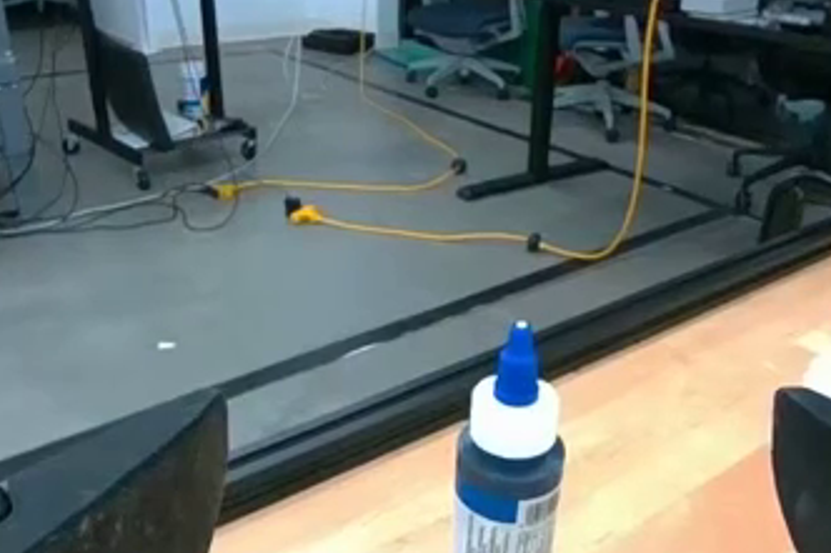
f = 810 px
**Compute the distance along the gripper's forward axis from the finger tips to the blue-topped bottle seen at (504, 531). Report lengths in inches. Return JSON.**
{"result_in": 4.6}

